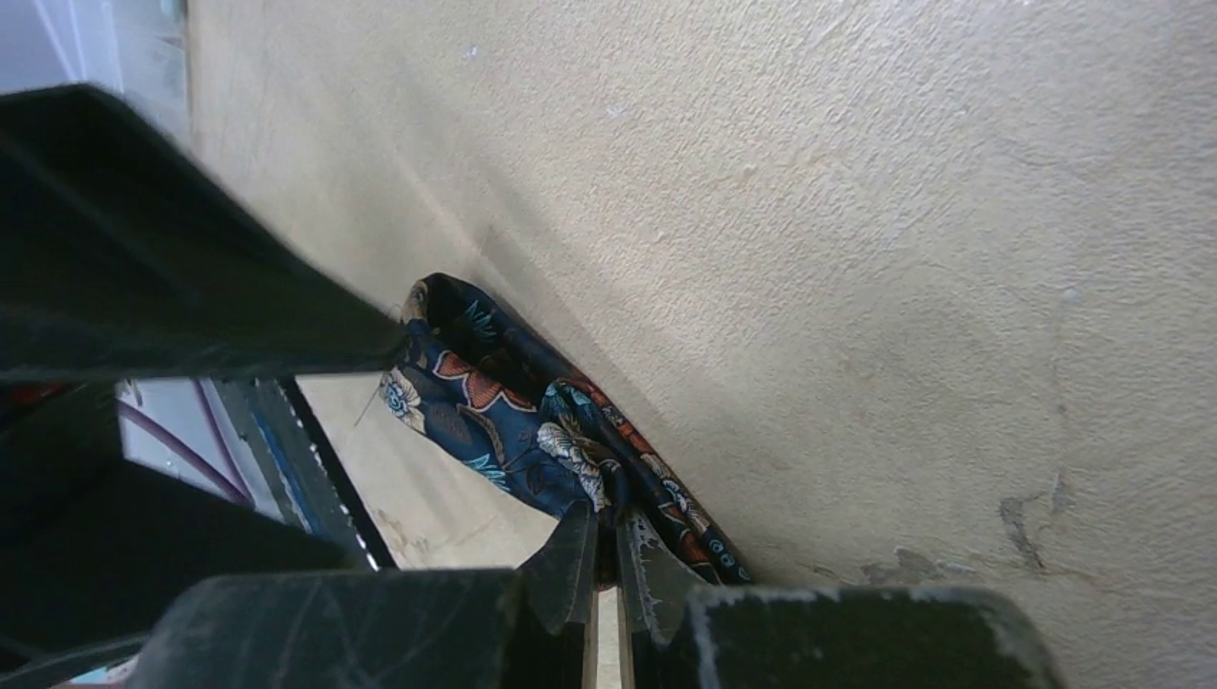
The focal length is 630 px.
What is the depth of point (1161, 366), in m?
0.076
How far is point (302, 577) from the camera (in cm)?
3.3
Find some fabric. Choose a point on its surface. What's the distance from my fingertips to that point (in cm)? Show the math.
Where the fingertips would meet: at (609, 506), depth ≈ 14.6 cm
Fabric: at (484, 388), depth ≈ 15.0 cm
Forward = object depth - fingertip depth = 15.0 - 14.6 = 0.4 cm
Right of the fingertips ≈ -3.0 cm
Down from the fingertips ≈ -2.7 cm
Total distance = sqrt(forward^2 + right^2 + down^2) = sqrt(0.4^2 + (-3.0)^2 + (-2.7)^2) = 4.1 cm
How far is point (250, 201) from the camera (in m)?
0.323
